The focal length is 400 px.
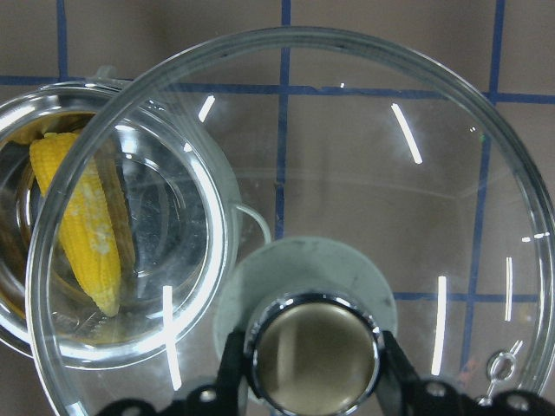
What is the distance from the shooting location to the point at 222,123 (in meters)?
0.449

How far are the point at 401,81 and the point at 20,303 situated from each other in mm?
447

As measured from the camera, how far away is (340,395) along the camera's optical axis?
135 mm

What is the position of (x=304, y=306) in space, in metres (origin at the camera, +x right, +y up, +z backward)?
(0.008, -0.035, -0.138)

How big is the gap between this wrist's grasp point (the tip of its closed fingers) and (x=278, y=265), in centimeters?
3.8

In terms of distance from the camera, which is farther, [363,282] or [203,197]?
[203,197]

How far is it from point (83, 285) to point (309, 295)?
0.317 metres

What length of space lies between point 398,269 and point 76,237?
35.1 centimetres

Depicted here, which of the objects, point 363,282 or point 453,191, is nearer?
point 363,282

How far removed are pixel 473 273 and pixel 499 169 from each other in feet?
0.419

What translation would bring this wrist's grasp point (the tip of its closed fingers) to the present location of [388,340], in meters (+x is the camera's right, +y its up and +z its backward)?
(0.027, 0.011, 0.015)

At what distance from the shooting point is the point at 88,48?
43.3cm

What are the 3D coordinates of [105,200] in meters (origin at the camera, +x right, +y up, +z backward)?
(-0.170, 0.004, -0.383)

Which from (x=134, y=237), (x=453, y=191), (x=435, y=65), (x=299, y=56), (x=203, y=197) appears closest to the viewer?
(x=435, y=65)

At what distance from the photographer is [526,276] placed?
1.598 ft

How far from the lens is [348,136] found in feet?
1.494

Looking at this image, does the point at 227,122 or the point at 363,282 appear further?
the point at 227,122

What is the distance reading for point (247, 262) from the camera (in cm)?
16.3

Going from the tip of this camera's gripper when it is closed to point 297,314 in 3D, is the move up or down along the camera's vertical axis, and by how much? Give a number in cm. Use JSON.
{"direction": "up", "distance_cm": 2.3}

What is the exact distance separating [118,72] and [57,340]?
327 mm

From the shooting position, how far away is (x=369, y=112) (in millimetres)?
452

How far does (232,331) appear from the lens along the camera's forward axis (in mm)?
162

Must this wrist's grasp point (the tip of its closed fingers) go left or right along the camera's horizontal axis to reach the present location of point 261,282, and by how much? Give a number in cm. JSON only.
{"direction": "left", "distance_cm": 1.9}

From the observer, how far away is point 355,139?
45.6 cm

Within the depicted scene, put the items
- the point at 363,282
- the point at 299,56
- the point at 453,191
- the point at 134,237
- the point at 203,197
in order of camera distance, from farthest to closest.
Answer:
1. the point at 453,191
2. the point at 299,56
3. the point at 134,237
4. the point at 203,197
5. the point at 363,282

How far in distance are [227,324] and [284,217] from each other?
1.010 feet

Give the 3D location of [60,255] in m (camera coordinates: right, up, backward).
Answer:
(-0.213, -0.048, -0.383)
